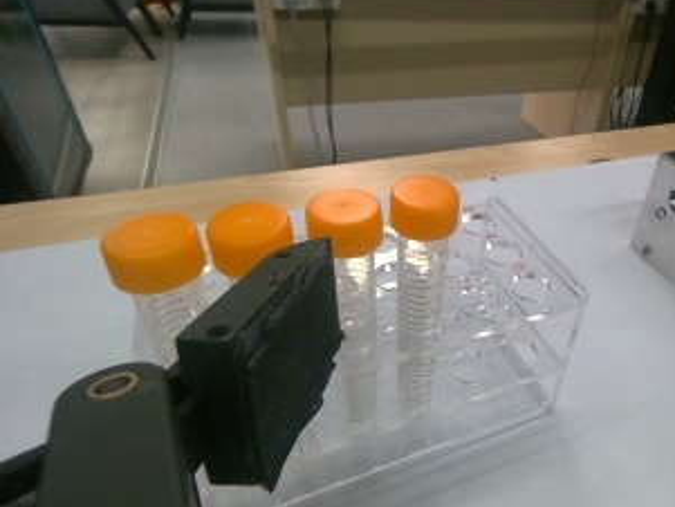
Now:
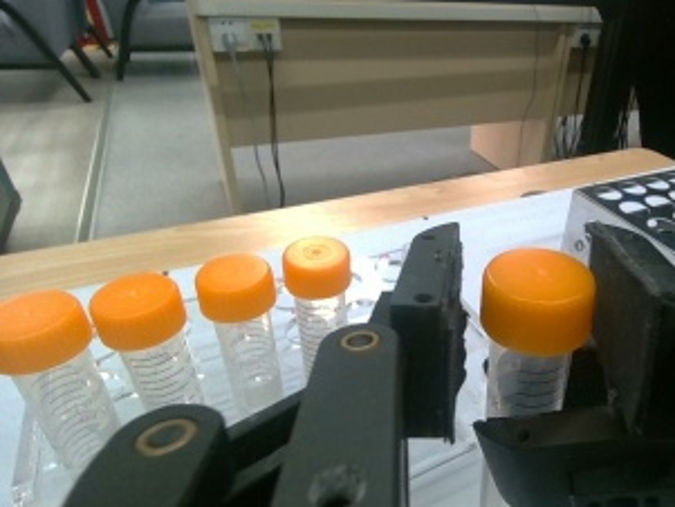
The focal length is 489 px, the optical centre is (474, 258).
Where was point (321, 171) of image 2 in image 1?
[371, 135]
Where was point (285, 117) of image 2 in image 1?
[341, 78]
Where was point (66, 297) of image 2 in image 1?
[183, 220]
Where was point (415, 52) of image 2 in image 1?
[473, 15]
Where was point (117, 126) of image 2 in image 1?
[179, 84]
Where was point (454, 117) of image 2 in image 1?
[508, 84]
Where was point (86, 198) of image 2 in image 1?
[150, 152]
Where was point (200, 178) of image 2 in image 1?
[255, 137]
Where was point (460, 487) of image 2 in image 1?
[539, 450]
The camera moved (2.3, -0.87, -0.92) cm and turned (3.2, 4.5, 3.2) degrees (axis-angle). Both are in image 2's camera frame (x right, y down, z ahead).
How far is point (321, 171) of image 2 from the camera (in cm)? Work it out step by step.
Same point in image 1: (371, 135)
Lens distortion: small
Without the rotation = (371, 135) rotated by (-3.2, -4.5, -3.2) degrees = (326, 169)
Parallax in x = 326 - 321 = 5 px, too small to triangulate
Estimated depth ~ 211.8 cm
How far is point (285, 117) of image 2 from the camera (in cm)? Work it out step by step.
Same point in image 1: (341, 78)
Lens distortion: small
Without the rotation = (341, 78) rotated by (-3.2, -4.5, -3.2) degrees = (292, 113)
Parallax in x = 292 - 285 = 7 px, too small to triangulate
Estimated depth ~ 141.9 cm
